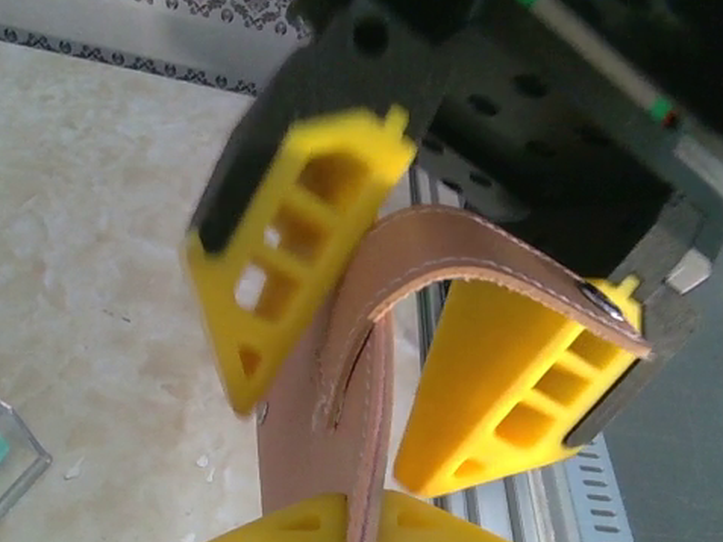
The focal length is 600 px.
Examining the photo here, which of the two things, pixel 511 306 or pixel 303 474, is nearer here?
pixel 303 474

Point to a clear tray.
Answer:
(14, 447)

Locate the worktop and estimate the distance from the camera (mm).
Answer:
(59,214), 466 mm

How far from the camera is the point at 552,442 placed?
0.418ft

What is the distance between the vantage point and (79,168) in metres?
0.507

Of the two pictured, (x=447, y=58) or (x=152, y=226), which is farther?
(x=152, y=226)

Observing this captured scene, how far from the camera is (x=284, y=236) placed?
0.357ft

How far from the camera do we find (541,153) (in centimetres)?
12.8

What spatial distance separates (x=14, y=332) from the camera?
38.4 centimetres

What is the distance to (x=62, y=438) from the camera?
0.343m

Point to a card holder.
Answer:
[364, 395]

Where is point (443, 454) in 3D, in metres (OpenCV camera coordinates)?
(0.018, 0.040, 0.129)

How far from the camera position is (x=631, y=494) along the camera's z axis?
16.23 inches

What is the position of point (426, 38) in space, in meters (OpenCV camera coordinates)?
(0.011, -0.039, 0.104)

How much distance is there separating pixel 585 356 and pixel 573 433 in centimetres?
1.8

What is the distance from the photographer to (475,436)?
0.124 metres

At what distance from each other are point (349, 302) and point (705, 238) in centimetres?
7.5

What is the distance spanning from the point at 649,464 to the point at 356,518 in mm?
438

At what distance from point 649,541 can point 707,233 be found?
35.3cm

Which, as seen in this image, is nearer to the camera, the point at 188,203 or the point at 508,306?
the point at 508,306
